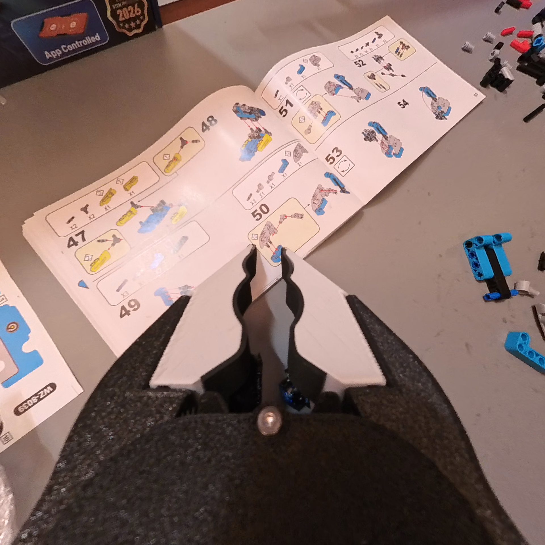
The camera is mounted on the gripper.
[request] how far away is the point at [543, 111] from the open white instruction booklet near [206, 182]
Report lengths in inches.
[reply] about 13.1 inches
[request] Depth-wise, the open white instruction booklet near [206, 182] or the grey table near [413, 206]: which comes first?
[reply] the open white instruction booklet
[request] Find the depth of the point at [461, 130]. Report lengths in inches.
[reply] about 8.1 inches
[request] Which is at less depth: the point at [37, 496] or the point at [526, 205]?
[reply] the point at [37, 496]
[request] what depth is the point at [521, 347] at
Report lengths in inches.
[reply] about 6.1 inches
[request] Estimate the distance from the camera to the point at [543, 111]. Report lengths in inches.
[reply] about 8.8 inches
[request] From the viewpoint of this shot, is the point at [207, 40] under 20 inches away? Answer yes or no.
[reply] yes
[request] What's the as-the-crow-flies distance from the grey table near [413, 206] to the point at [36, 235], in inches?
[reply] about 10.3 inches
